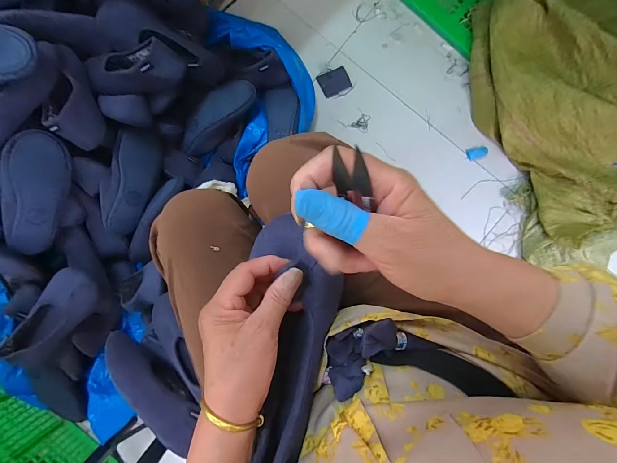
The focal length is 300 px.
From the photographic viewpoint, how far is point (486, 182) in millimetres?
789

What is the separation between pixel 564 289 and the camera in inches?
7.42

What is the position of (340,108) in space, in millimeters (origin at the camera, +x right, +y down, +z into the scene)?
(83, -324, 789)

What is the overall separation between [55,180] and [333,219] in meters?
0.73

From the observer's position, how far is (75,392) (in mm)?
778

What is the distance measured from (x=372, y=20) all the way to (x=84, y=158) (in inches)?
30.70

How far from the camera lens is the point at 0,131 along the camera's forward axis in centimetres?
56.4

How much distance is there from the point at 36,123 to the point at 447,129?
3.032 feet

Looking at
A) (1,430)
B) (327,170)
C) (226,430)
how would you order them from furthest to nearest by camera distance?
(1,430) > (226,430) > (327,170)

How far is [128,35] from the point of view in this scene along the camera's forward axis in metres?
0.69

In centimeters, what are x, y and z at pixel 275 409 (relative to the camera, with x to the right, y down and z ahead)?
(-3.0, 15.8, 26.6)

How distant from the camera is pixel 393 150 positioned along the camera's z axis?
0.80 metres

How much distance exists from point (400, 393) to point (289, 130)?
616mm

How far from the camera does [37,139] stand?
1.966 feet

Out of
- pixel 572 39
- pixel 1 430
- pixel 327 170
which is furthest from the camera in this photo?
pixel 1 430

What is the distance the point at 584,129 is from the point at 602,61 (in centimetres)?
13.4

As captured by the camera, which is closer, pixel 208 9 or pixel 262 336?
pixel 262 336

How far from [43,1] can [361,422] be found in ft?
3.11

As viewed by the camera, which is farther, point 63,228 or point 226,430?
point 63,228

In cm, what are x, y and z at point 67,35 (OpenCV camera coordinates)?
(-50.6, -41.1, 62.9)

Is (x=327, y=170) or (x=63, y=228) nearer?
(x=327, y=170)

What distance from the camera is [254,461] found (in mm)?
236

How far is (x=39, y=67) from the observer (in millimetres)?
569
